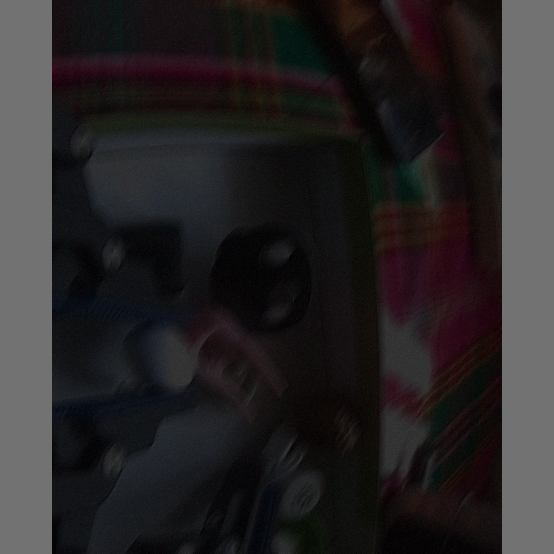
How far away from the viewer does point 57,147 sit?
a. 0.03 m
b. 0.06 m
b. 0.06 m
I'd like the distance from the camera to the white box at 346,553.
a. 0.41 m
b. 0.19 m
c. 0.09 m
b. 0.19 m
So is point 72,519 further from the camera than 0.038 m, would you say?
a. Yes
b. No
a. Yes
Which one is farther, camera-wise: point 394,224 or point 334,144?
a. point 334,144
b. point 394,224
b. point 394,224
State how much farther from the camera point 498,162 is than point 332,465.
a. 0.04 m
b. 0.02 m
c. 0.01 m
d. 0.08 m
d. 0.08 m
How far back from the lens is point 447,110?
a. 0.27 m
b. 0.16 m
a. 0.27 m
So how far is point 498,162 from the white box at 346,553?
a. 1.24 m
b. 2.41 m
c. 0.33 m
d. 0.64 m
c. 0.33 m
